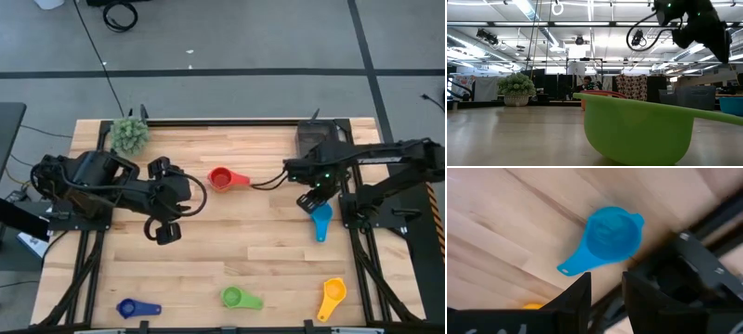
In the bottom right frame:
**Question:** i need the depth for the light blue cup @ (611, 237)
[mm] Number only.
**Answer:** 205

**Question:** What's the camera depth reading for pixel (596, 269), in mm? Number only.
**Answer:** 260

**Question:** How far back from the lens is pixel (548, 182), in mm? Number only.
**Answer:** 179

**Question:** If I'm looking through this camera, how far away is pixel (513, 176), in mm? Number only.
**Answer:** 174

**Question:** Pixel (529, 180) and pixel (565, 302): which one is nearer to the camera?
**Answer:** pixel (565, 302)

